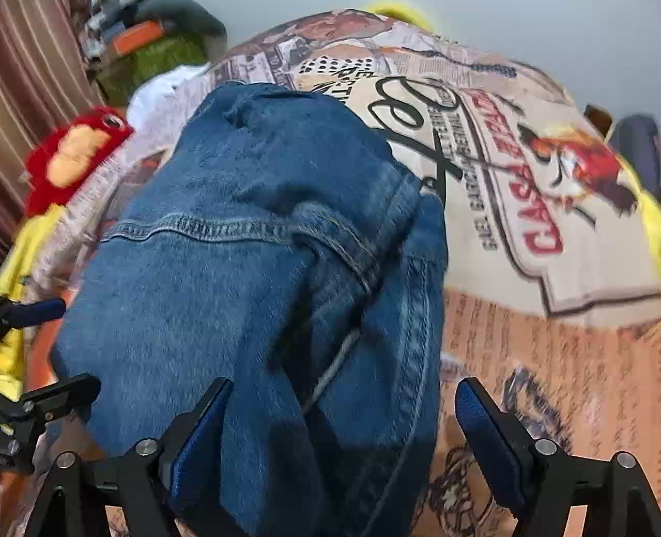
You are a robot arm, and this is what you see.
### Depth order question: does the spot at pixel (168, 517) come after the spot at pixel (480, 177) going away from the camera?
no

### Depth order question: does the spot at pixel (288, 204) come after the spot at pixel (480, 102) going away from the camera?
no

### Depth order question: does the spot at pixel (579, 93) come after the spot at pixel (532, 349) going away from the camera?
yes

